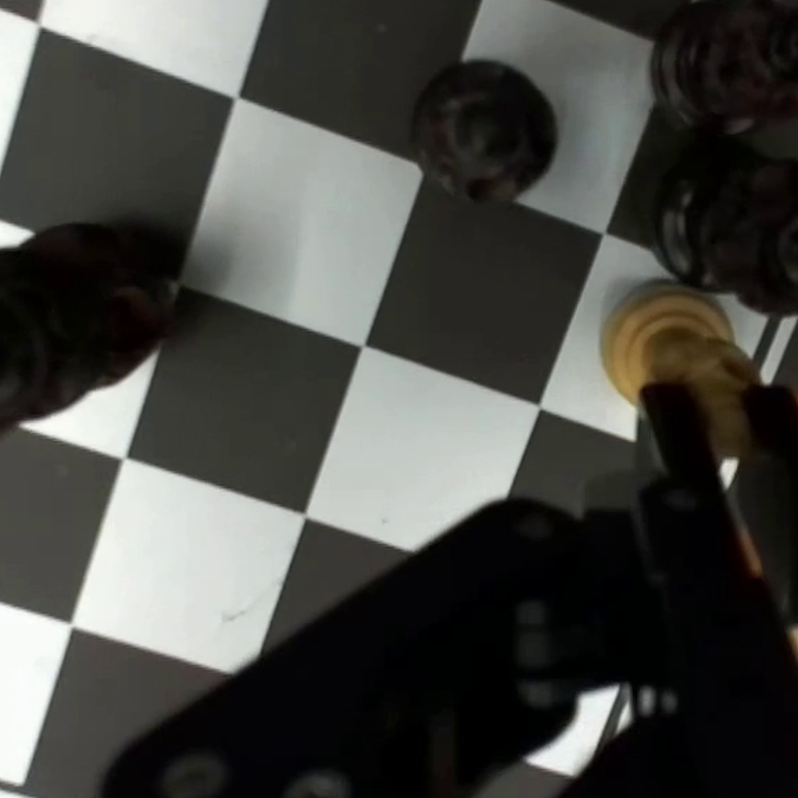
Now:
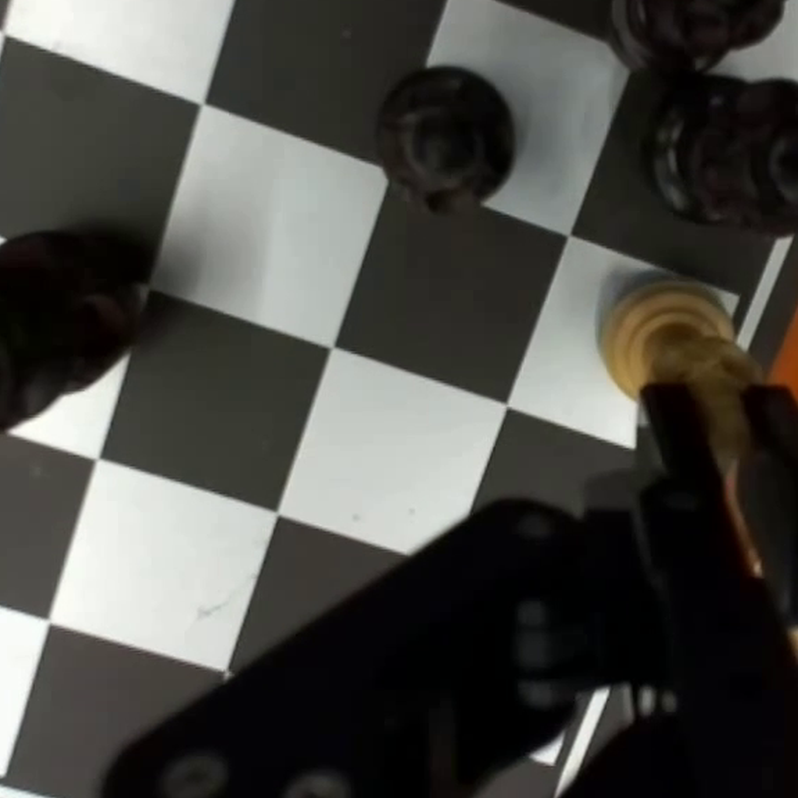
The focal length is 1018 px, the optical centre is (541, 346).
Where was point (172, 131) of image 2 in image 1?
[206, 125]
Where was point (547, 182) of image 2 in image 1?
[584, 178]
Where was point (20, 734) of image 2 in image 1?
[39, 742]
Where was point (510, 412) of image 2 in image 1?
[542, 414]
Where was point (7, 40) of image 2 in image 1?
[42, 32]
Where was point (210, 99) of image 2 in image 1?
[244, 93]
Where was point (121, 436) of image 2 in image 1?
[148, 435]
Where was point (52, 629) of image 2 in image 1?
[74, 633]
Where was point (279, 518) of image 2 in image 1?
[307, 521]
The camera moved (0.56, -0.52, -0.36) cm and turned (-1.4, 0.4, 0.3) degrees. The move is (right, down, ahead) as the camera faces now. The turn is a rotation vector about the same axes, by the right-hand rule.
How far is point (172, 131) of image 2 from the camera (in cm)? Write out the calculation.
In image 1: (206, 125)
Lens distortion: small
Corrected for the turn = (206, 125) rotated by (1.4, -0.4, -0.3) degrees = (195, 100)
Shift in y = 100 - 131 = -31 px
Pixels from centre = 100 - 346 = -246 px
Depth = (focal length * move down - pixels from centre * move ahead) / shift = (1018 * (-0.52) - (-246) * (-0.36)) / (-31) = (-529.36 - 88.56) / (-31) = -617.92 / (-31) = 19.9 cm
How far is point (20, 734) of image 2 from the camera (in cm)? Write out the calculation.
In image 1: (39, 742)
Lens distortion: small
Corrected for the turn = (39, 742) rotated by (1.4, -0.4, -0.3) degrees = (37, 718)
Shift in x = 37 - 20 = 17 px
Pixels from centre = 37 - 541 = -504 px
Depth = (focal length * move right - pixels from centre * move ahead) / shift = (1018 * 0.56 - (-504) * (-0.36)) / 17 = (570.08 - 181.44) / 17 = 388.64 / 17 = 22.9 cm
